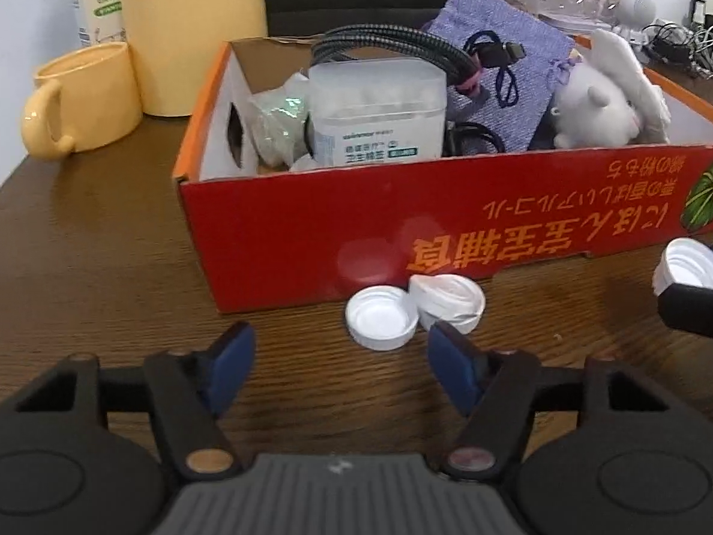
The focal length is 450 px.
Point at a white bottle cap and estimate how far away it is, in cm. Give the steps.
Location: (381, 313)
Edge pixels: (345, 318), (417, 318)
Size in pixels = 417 - 345 = 72 px
Actual size ≈ 3.0 cm
Distance = focal length · actual size / size in pixels = 450 · 3.0 / 72 = 18.8 cm
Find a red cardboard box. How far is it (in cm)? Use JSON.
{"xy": [278, 240], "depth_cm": 17.3}
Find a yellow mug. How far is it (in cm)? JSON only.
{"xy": [84, 102], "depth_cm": 32.7}
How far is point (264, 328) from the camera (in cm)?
19.1
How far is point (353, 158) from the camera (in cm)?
21.2
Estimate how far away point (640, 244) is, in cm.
21.6
